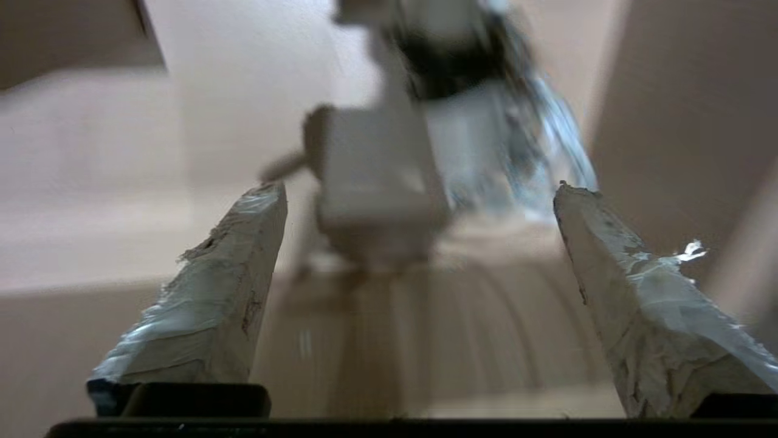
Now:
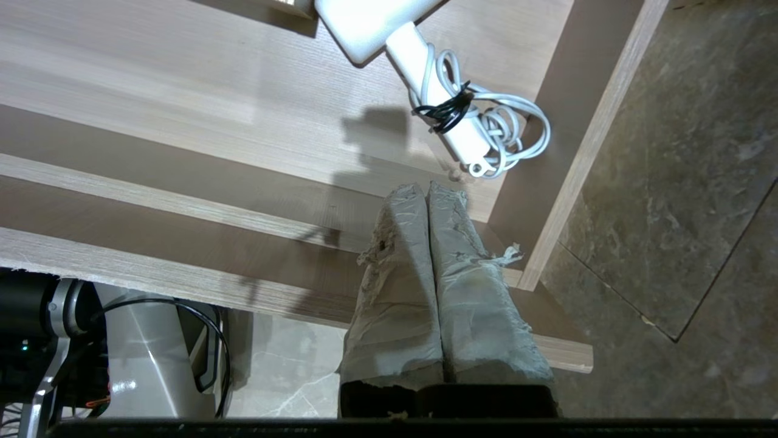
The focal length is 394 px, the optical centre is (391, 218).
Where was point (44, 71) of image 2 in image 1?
out of view
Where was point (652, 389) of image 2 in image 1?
out of view
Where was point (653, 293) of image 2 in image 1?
out of view
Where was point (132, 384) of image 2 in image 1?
out of view
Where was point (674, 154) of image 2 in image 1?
out of view
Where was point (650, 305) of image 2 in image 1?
out of view
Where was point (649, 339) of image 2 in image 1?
out of view
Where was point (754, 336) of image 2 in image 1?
out of view
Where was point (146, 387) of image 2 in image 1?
out of view
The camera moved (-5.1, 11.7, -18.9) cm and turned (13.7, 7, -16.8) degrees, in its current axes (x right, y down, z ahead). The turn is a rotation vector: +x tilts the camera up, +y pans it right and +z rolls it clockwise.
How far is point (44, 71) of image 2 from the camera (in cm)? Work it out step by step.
In image 1: out of view, so can't triangulate
Depth by eye: about 34.6 cm
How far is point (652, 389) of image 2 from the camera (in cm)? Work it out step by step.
In image 1: out of view, so can't triangulate
Depth by eye: about 33.7 cm
